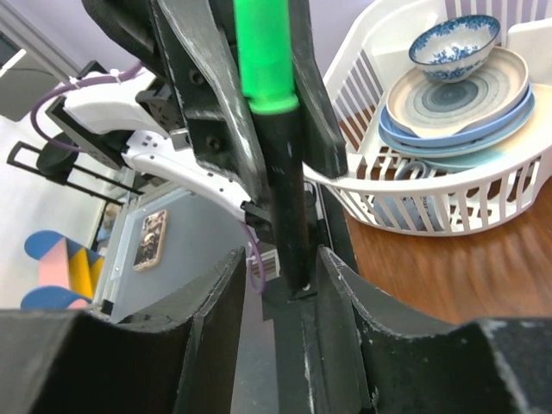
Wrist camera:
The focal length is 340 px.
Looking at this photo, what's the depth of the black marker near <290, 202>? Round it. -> Relative to the camera, the black marker near <290, 202> sits at a depth of 12 centimetres.
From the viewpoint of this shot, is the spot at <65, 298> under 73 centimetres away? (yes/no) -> No.
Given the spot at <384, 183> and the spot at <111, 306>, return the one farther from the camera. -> Of the spot at <384, 183> and the spot at <111, 306>, the one sitting further away is the spot at <111, 306>.
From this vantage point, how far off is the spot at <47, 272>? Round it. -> The spot at <47, 272> appears at a camera distance of 195 centimetres.
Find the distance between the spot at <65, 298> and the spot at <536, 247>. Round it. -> From the spot at <65, 298> to the spot at <536, 247> it is 196 centimetres.
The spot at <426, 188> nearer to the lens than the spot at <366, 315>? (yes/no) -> No.
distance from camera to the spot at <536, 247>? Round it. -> From the lens, the spot at <536, 247> is about 40 centimetres away.
